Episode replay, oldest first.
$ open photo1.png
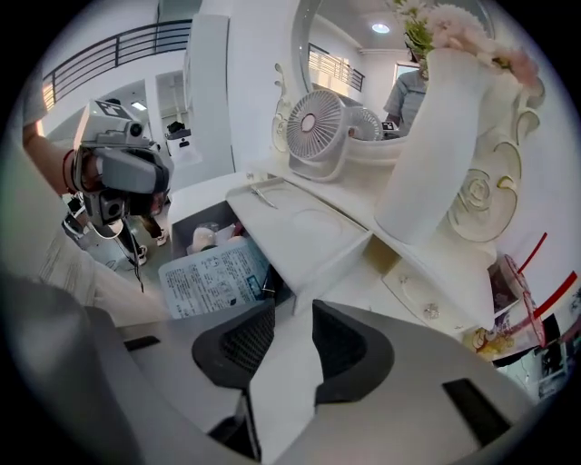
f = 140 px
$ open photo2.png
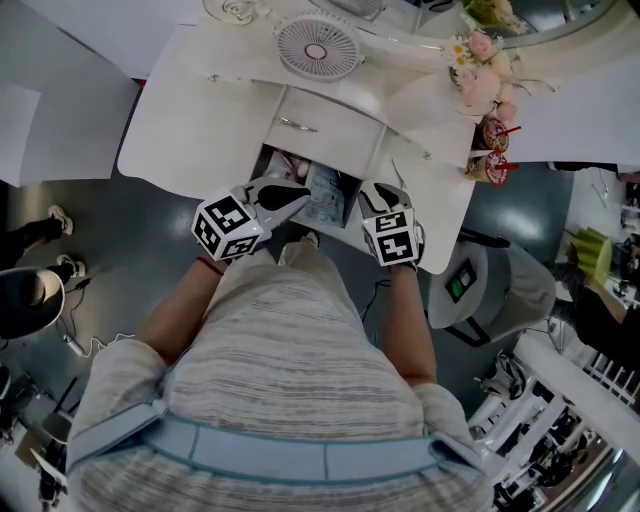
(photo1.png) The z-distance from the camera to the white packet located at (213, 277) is 6.0 inches.
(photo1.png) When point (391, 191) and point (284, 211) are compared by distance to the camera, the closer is point (391, 191).
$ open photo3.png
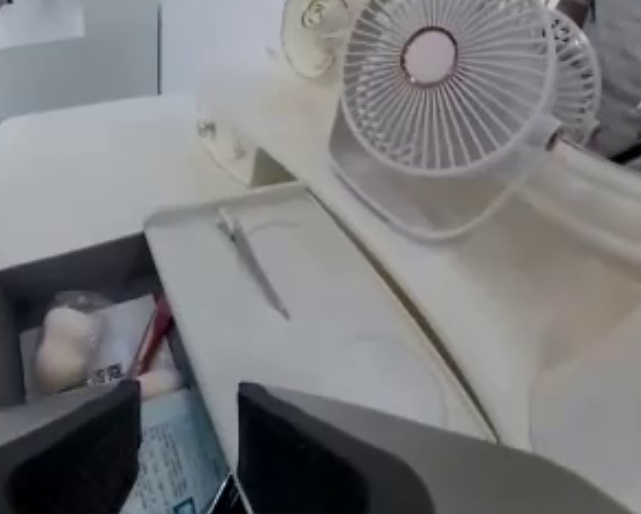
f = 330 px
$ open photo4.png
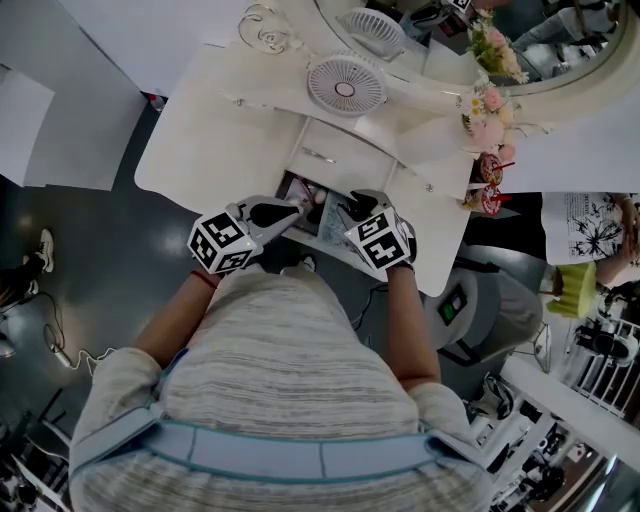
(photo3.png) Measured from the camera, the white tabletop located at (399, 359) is 8.4 inches away.
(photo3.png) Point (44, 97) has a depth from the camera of 28.1 inches.
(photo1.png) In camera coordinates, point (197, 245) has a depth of 8.0 inches.
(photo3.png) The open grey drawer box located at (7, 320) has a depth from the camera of 6.3 inches.
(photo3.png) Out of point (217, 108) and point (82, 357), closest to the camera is point (82, 357).
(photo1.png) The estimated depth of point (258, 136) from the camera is 22.9 inches.
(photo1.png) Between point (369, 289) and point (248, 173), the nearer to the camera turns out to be point (369, 289).
